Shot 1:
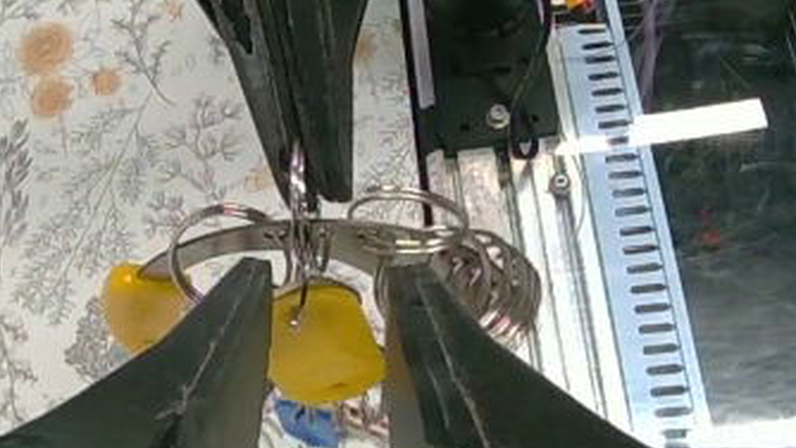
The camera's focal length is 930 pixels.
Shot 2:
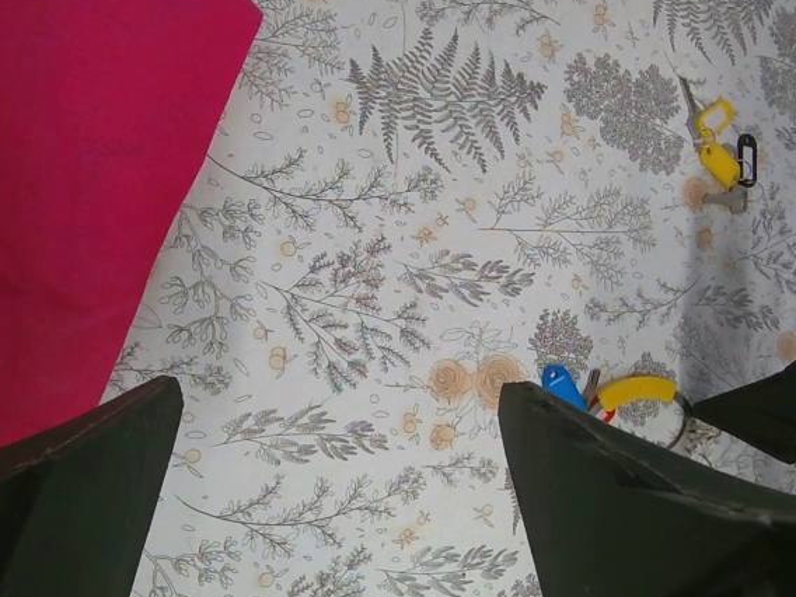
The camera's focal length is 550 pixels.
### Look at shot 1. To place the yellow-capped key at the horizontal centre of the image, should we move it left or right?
right

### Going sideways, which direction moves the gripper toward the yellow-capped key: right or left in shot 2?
right

